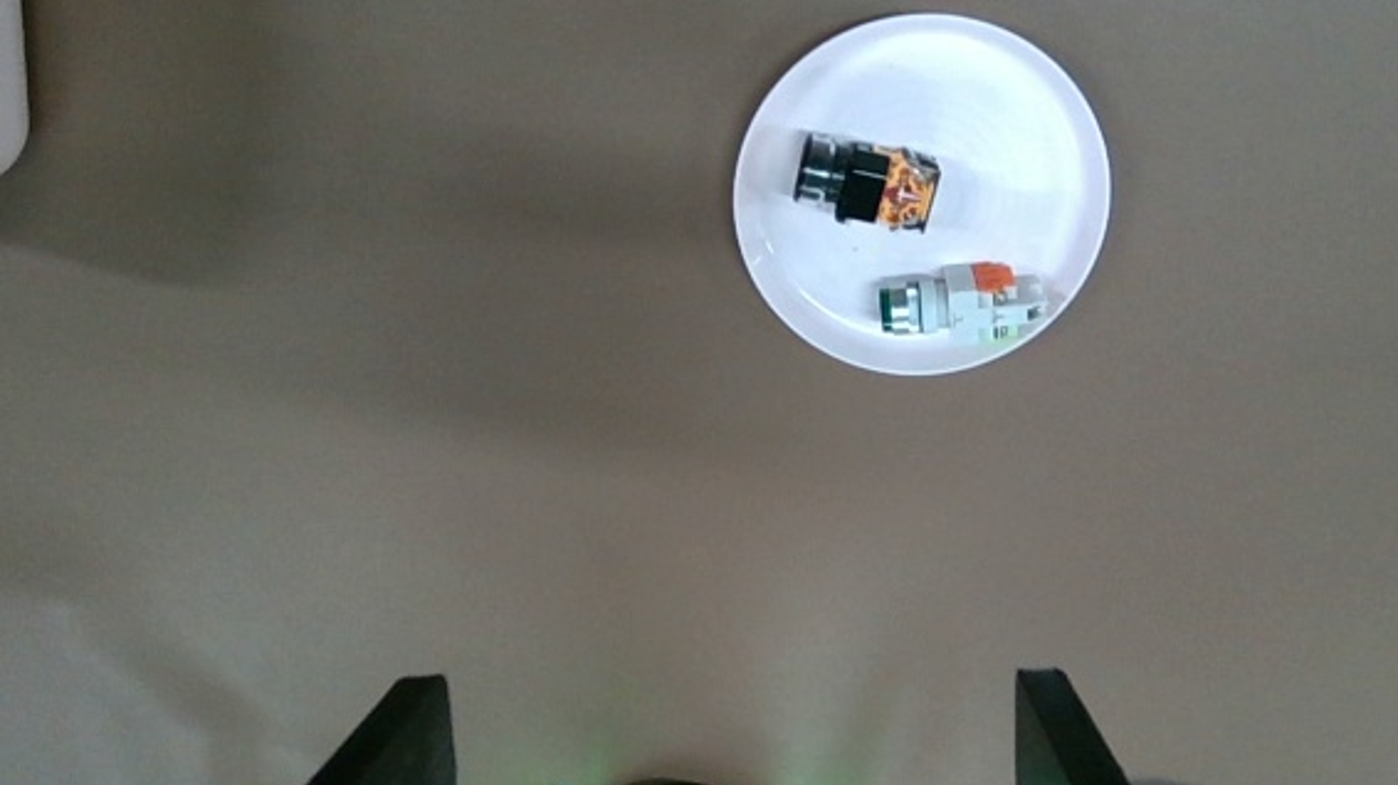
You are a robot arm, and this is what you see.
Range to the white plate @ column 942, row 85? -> Roughly 45.9 centimeters
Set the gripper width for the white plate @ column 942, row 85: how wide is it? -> Roughly 18.5 centimeters
